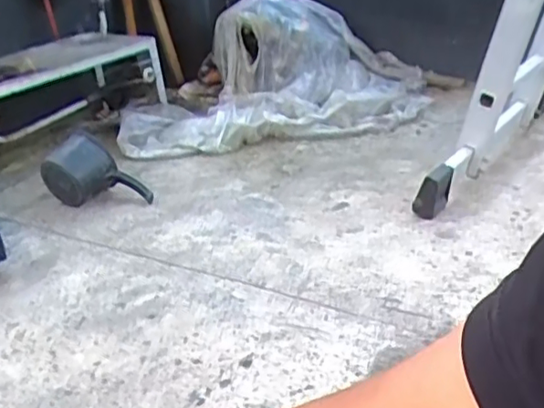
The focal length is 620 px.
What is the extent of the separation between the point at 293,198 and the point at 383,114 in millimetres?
482

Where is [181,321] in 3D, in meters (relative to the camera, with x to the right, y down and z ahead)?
(-0.141, 0.183, 0.961)

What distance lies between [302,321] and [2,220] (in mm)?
787

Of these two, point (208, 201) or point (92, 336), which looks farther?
point (208, 201)

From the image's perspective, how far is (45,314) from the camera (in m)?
1.017

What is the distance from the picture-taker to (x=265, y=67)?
5.720 ft

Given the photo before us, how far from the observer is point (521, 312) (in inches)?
8.62

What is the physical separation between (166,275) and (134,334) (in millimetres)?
149

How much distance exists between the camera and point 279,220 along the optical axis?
1.213m

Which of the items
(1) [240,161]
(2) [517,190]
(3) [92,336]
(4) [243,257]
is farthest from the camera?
(1) [240,161]

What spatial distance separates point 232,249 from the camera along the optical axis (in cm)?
113.3

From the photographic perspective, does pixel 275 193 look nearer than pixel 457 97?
Yes

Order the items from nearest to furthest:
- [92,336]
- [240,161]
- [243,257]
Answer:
[92,336] → [243,257] → [240,161]

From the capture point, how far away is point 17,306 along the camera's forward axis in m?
1.046

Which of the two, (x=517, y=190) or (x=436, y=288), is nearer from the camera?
(x=436, y=288)

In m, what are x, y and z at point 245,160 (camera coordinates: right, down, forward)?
(-0.064, -0.107, 1.504)

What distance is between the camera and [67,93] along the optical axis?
1.652m

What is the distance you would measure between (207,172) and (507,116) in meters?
0.693

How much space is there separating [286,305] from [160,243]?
1.098 feet

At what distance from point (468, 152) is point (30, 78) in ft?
3.296

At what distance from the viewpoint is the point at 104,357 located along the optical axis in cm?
89.8

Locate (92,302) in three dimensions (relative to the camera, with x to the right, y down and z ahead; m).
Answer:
(-0.298, 0.164, 1.028)

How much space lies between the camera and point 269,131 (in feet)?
5.259
